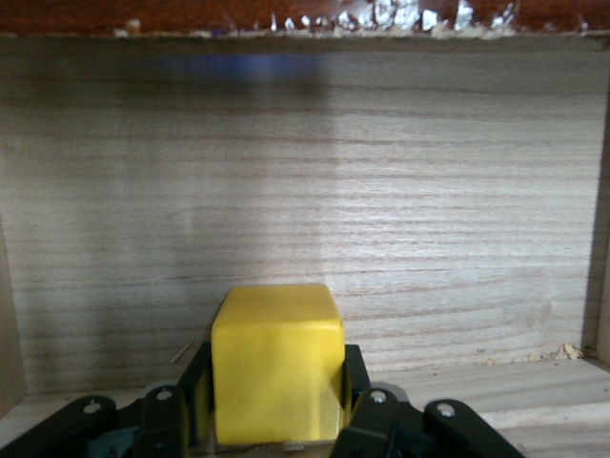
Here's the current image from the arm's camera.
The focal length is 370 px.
spatial distance the spot at (439, 210) to the block seen at (277, 363):
112 mm
the spot at (398, 317) depth value:
195 mm
the spot at (111, 136) or the block seen at (277, 363) in front:
the block seen at (277, 363)
